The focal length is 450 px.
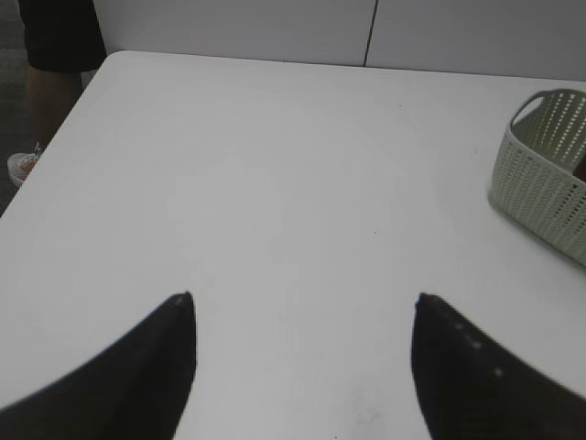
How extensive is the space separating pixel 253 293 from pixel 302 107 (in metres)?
0.297

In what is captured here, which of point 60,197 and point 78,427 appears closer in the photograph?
point 78,427

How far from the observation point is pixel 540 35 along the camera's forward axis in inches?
25.65

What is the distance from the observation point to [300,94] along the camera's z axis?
0.629 m

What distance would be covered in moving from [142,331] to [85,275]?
34.8 cm

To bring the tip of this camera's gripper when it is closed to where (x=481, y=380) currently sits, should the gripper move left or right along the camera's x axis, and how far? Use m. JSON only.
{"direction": "right", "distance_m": 0.031}

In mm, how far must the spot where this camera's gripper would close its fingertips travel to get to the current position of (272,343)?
268

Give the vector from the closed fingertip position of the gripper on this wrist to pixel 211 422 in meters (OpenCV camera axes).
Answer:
(-0.064, 0.124, 0.209)

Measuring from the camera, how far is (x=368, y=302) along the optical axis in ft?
1.326

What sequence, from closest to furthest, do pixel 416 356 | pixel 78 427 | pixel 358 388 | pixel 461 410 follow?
pixel 78 427 → pixel 461 410 → pixel 416 356 → pixel 358 388

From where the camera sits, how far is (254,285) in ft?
1.349

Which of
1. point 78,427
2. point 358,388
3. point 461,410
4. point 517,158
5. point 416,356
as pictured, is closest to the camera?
point 78,427

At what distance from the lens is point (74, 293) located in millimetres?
391

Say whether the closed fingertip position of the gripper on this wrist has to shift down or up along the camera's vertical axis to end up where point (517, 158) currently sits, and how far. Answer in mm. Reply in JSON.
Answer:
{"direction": "up", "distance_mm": 78}

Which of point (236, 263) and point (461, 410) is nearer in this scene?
point (461, 410)

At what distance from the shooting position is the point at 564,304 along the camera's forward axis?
1.338 ft

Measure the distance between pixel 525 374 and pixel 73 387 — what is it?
78 mm

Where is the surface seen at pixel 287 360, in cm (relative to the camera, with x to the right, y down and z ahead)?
(-0.7, 12.3, 36.1)

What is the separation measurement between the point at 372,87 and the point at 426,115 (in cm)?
9.3

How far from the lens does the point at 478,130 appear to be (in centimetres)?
58.6

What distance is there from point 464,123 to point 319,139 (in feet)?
0.655

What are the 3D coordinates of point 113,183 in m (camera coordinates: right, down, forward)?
(-0.197, -0.025, 0.486)

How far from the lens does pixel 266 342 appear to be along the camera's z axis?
375 mm

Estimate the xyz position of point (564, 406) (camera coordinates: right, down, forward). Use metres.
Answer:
(0.042, 0.031, 0.071)

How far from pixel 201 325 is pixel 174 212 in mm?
136

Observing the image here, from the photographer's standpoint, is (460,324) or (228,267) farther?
(228,267)

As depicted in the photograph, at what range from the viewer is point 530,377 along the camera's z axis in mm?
80
